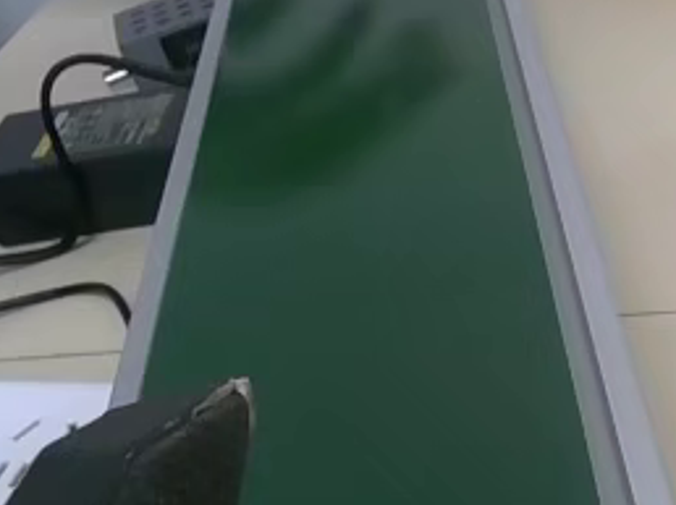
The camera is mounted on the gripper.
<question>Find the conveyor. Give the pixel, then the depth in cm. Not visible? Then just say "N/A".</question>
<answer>[378, 467], 18 cm</answer>
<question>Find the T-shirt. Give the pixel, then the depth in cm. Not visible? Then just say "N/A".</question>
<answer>N/A</answer>
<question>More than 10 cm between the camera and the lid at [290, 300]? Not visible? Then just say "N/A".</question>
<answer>N/A</answer>
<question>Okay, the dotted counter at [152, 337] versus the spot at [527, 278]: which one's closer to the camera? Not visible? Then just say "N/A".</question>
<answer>N/A</answer>
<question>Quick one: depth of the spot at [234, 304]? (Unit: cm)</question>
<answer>Roughly 23 cm</answer>
